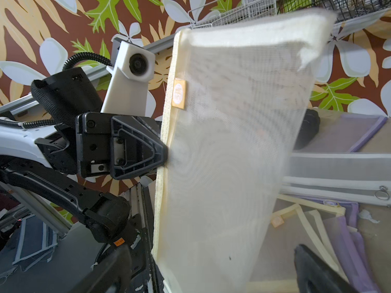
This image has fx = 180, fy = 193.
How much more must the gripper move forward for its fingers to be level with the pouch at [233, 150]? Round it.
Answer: roughly 0.04 meters
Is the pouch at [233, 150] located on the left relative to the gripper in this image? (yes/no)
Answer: no
